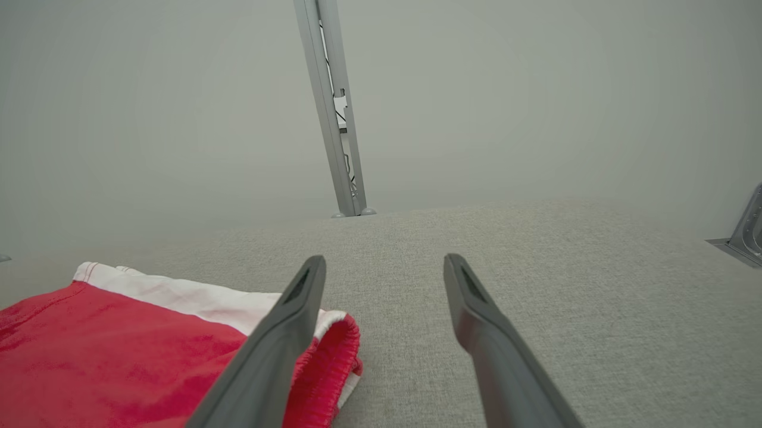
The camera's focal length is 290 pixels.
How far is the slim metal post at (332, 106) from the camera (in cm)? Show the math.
Actual size ≈ 7.1 cm
Edges: (316, 110), (351, 103)
Size in the image = √((351 − 316)² + (110 − 103)²) = 36 px
Distance = focal length × actual size ÷ size in the image = 290 × 7.1 ÷ 36 = 57.2 cm
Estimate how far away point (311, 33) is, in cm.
53.2
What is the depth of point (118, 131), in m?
0.606
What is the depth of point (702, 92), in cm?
56.0
